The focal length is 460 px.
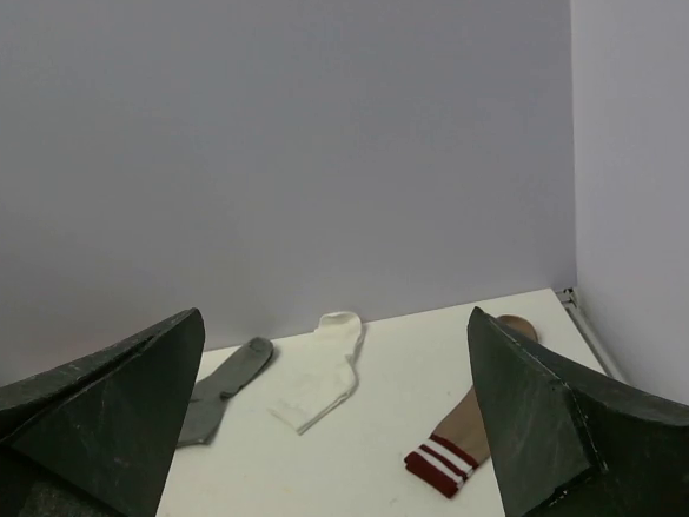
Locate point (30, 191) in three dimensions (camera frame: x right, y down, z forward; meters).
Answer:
(-0.505, -0.108, 0.743)

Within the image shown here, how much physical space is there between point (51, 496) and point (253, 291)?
765 millimetres

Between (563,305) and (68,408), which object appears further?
(563,305)

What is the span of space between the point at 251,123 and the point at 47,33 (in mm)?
290

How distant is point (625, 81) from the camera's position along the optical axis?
50.0cm

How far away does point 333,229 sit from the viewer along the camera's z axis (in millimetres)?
765

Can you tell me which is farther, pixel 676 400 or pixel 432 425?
pixel 432 425

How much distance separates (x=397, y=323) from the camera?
0.830 metres

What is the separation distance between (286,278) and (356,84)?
0.346 metres

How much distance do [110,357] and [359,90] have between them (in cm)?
61.2

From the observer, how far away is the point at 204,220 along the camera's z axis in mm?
762

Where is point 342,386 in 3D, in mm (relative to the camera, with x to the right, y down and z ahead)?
(-4, 199, 717)

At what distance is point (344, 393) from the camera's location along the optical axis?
2.312 feet

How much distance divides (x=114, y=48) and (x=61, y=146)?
179 millimetres

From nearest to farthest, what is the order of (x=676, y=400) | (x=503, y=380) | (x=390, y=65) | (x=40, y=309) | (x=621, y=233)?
(x=503, y=380) → (x=676, y=400) → (x=621, y=233) → (x=390, y=65) → (x=40, y=309)

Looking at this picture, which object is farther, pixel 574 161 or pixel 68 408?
pixel 574 161

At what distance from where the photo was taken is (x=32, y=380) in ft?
0.289

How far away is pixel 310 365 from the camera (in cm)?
78.1

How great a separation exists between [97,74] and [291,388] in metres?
0.544

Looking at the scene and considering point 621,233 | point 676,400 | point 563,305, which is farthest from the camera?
point 563,305

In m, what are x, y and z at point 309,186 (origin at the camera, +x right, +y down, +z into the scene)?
(-0.055, -0.112, 0.727)

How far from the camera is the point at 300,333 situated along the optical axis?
0.877m

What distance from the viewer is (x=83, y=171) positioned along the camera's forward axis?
723mm
